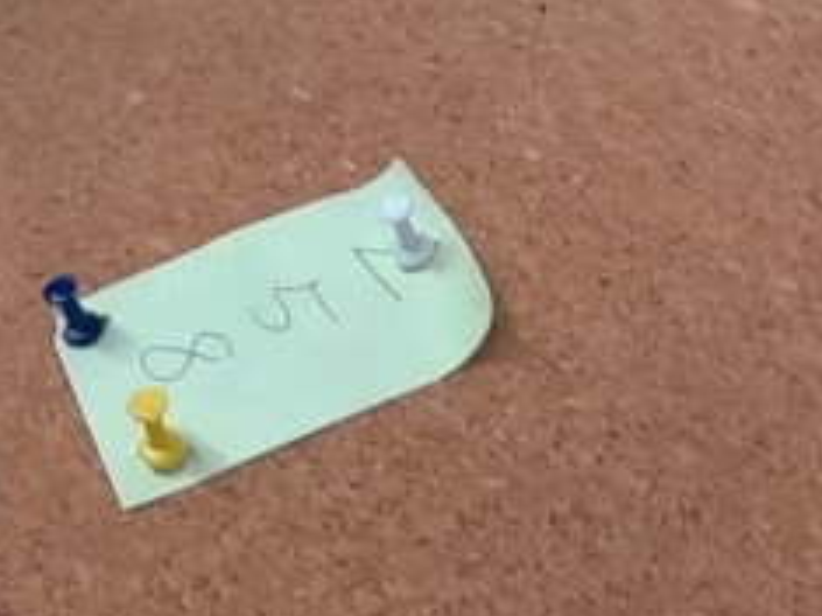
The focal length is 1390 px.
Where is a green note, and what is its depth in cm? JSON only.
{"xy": [288, 330], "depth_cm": 24.7}
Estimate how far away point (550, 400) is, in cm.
23.0
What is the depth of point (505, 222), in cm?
25.8
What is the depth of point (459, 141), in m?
0.274
